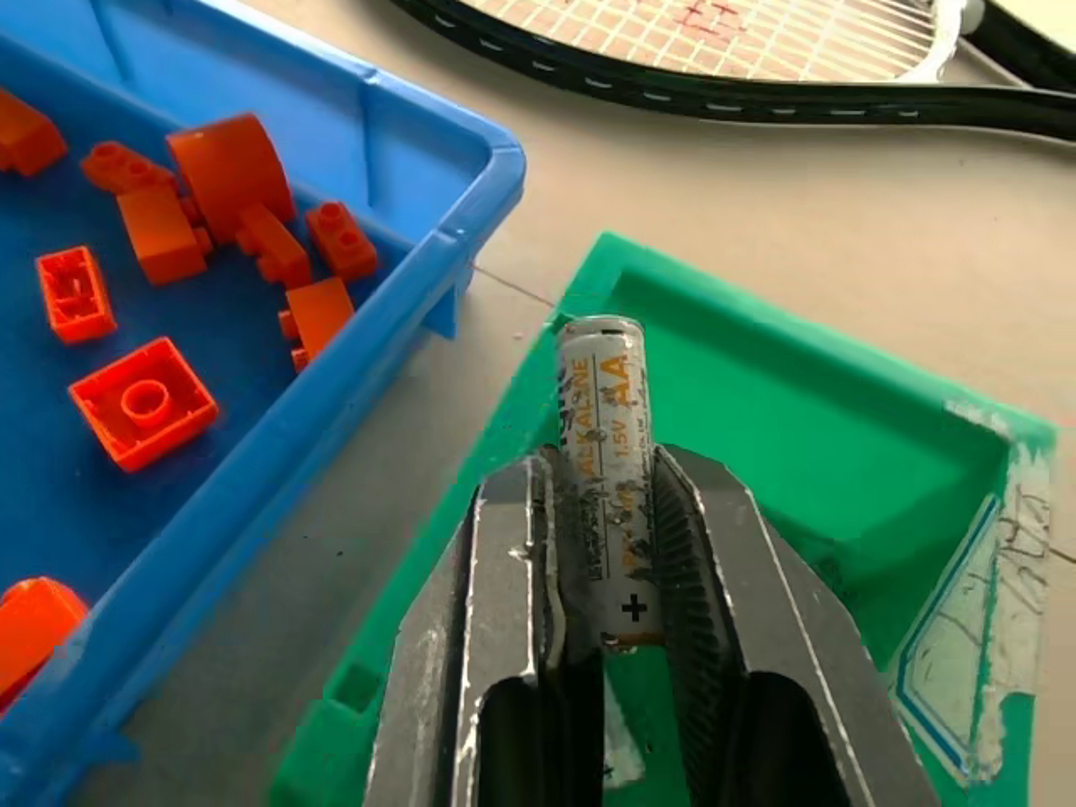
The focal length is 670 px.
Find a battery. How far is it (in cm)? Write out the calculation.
Location: (602, 399)
Edge pixels: (599, 316), (616, 645)
Apparent size = √((616 - 599)² + (645 - 316)²) = 329 px
Physical size ≈ 4.7 cm
Depth = focal length × physical size / apparent size = 670 × 4.7 / 329 = 9.6 cm
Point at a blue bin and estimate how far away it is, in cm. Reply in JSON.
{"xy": [379, 158], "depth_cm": 22.2}
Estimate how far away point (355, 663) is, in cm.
12.0
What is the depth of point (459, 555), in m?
0.072
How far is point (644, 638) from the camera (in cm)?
8.4
